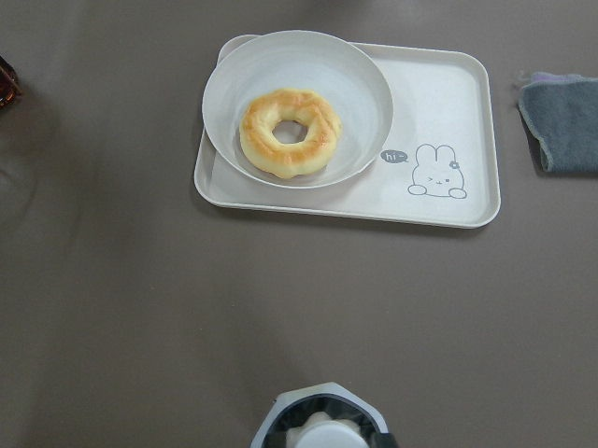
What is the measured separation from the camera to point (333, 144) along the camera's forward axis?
0.43 m

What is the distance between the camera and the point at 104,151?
45.6 centimetres

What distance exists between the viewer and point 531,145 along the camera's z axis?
0.47 m

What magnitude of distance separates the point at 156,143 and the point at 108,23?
0.610 feet

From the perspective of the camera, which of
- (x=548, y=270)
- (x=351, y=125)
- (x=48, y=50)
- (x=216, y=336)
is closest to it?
(x=216, y=336)

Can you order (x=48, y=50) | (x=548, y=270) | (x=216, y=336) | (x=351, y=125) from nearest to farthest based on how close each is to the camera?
(x=216, y=336) → (x=548, y=270) → (x=351, y=125) → (x=48, y=50)

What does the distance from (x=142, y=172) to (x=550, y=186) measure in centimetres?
42.4

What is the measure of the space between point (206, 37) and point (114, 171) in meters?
0.20

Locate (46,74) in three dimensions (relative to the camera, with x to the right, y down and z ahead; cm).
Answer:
(-28.8, -17.3, 49.2)

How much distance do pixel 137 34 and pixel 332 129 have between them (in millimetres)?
275

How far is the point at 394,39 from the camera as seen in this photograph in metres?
0.52

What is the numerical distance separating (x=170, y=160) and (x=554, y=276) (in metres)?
0.40

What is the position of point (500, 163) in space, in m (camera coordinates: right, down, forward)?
(0.213, -0.067, 0.462)

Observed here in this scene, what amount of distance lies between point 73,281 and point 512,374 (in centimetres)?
40.4

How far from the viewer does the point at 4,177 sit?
1.449 feet

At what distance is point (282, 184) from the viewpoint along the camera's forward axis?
17.29 inches

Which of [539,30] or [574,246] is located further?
[539,30]

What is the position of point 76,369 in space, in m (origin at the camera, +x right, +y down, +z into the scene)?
(-0.192, 0.123, 0.373)

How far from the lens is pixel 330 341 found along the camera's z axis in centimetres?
38.7

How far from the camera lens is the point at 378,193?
44.3 centimetres

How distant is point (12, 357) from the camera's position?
375 millimetres

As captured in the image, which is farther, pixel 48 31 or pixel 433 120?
pixel 48 31

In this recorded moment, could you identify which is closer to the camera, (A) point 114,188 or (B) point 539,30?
(A) point 114,188
